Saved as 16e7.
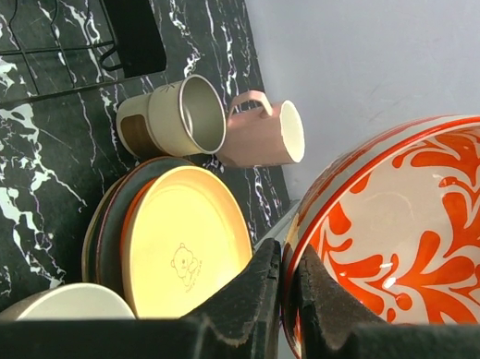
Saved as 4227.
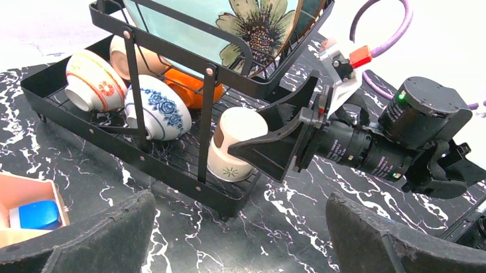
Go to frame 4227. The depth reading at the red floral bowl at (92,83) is 18 inches.
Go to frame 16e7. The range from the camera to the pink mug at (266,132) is 20 inches.
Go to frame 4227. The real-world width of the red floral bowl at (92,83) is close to 3 inches.
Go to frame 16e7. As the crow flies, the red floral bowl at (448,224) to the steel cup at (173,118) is 11 inches.
